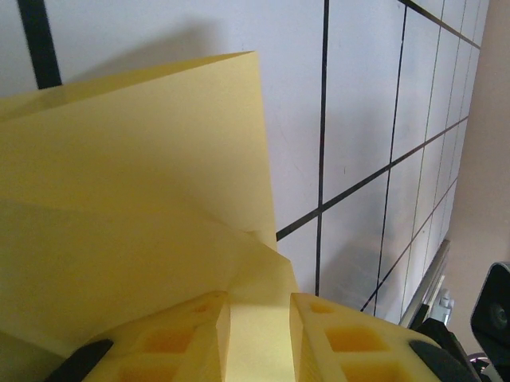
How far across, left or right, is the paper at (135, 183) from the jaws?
2.5 cm left
